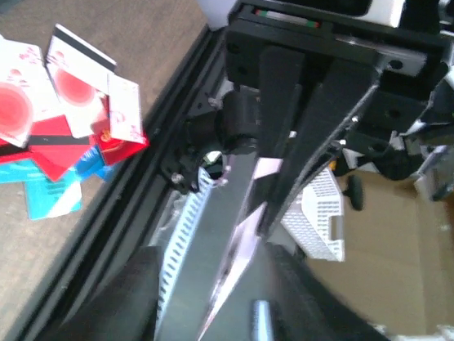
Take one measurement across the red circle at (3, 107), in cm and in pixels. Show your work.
True span ≈ 5.0 cm
Edge pixels: (3, 83), (3, 134)
Span in pixels = 134 - 83 = 51 px
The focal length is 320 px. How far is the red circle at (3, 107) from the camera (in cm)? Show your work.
Distance from the camera = focal length × true span / span in pixels = 320 × 5.0 / 51 = 31.4 cm
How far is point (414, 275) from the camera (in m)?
2.530
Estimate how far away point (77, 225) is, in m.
0.345
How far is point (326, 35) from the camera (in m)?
0.142
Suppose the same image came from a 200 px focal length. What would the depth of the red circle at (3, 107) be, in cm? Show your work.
Distance from the camera = focal length × true span / span in pixels = 200 × 5.0 / 51 = 19.6 cm
